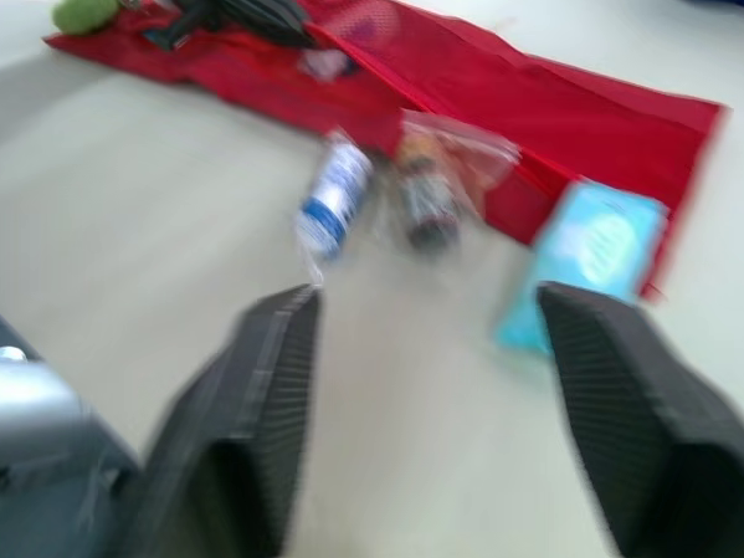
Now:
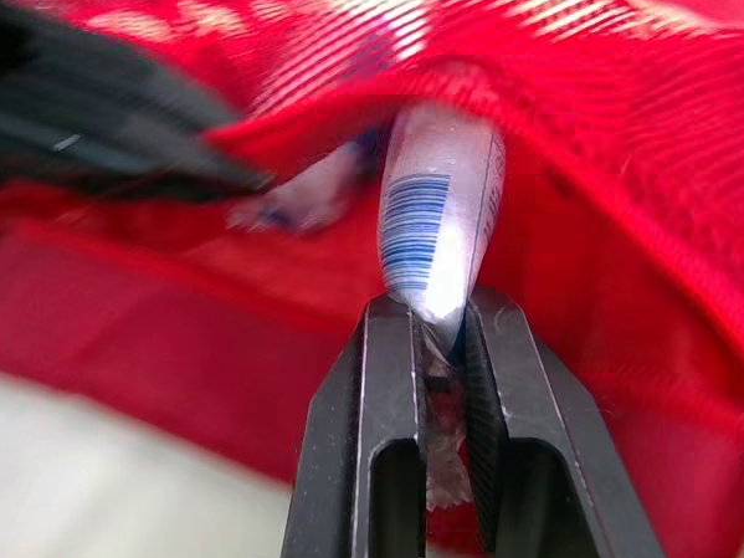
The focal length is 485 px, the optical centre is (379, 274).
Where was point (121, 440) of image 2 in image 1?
[257, 133]
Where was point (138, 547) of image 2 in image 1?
[261, 157]
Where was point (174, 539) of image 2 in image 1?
[273, 157]
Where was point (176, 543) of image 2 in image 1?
[274, 158]
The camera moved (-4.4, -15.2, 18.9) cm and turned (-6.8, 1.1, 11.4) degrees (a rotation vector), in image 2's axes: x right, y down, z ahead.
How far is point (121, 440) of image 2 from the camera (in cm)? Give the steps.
In image 1: (257, 133)
Lens distortion: small
Corrected for the turn = (257, 133) rotated by (6.8, -1.1, -11.4) degrees = (209, 97)
Shift in y = 97 - 440 = -343 px
Pixels from centre = 97 - 274 = -177 px
Depth = (focal length · move down - pixels from centre · move ahead) / shift = (485 · (-15.2) - (-177) · 18.9) / (-343) = (-7372 - (-3345.3)) / (-343) = -4026.7 / (-343) = 11.7 cm
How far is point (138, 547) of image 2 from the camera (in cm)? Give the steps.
In image 1: (261, 157)
Lens distortion: small
Corrected for the turn = (261, 157) rotated by (6.8, -1.1, -11.4) degrees = (219, 122)
Shift in y = 122 - 547 = -425 px
Pixels from centre = 122 - 274 = -152 px
Depth = (focal length · move down - pixels from centre · move ahead) / shift = (485 · (-15.2) - (-152) · 18.9) / (-425) = (-7372 - (-2872.8)) / (-425) = -4499.2 / (-425) = 10.6 cm
